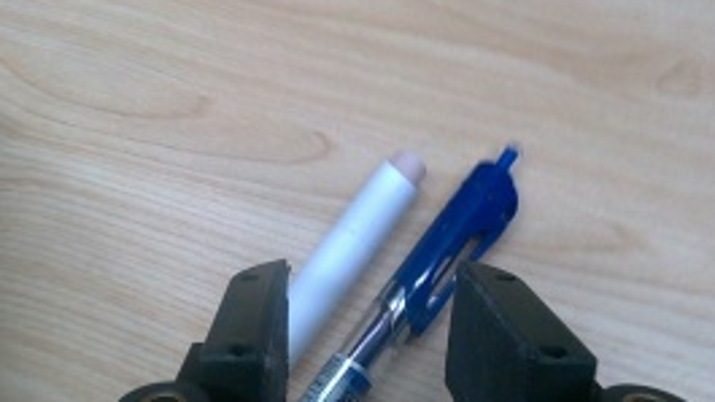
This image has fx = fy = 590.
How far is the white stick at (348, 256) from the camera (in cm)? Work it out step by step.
Actual size ≈ 1.2 cm
Endpoints: (324, 238), (363, 267)
Apparent size = √((363 − 324)² + (267 − 238)²) = 49 px
Depth = focal length × actual size / apparent size = 590 × 1.2 / 49 = 14.4 cm
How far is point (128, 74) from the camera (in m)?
0.19
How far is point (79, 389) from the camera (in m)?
0.15
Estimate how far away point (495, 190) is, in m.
0.15
